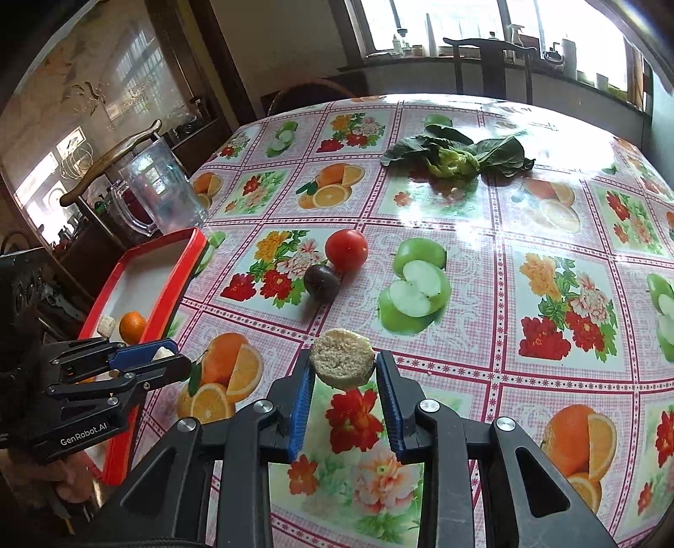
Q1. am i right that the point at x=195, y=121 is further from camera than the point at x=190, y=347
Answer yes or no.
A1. yes

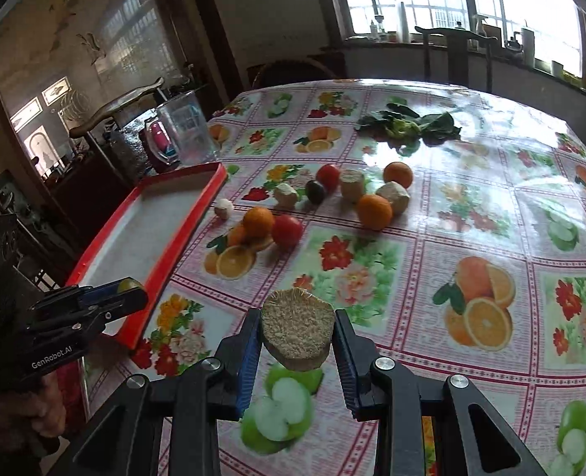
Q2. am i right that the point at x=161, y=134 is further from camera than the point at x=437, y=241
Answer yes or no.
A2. yes

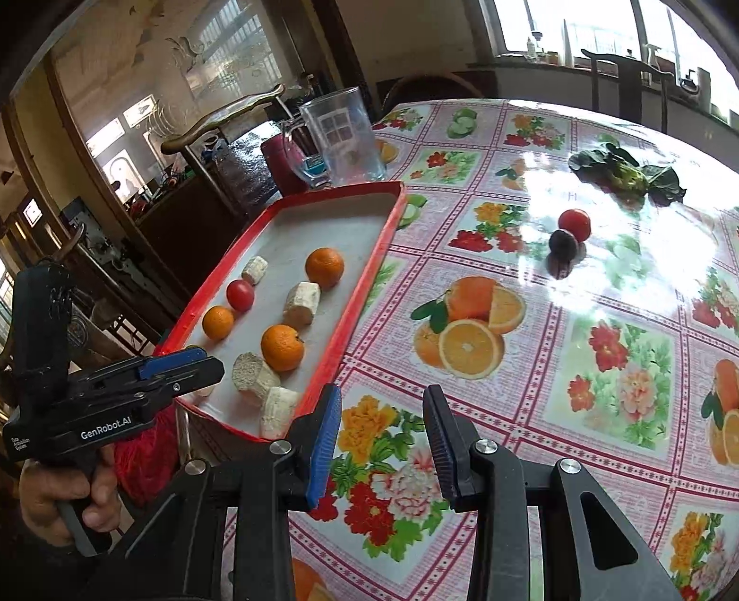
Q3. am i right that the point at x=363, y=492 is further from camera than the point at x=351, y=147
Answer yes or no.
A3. no

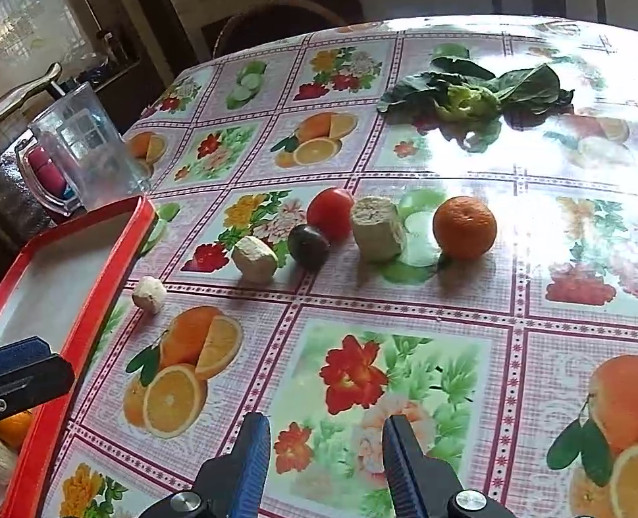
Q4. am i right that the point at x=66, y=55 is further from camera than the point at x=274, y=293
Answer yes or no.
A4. yes

